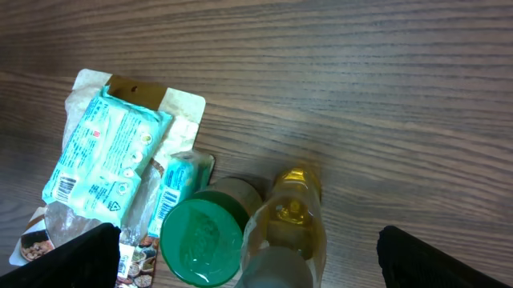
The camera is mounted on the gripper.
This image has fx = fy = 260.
If the robot picked up the green packet at (187, 171), would it need to carry it left or right to reach the bottle at (284, 244)? Answer: right
Which vertical direction in the frame gets the green lid at (200, 232) over to the barcode at (66, 182)? Answer: up
Considering only horizontal position, should the barcode at (66, 182) be moved right or left to be centred in the frame? Answer: right
If the teal wipes pack at (93, 184) had to go to where the bottle at (284, 244) is, what would the move be in the camera's left/right, up/down and forward/back directions? Answer in inches. Roughly is fine. Answer: 7 inches right, 0 inches down, 5 inches back
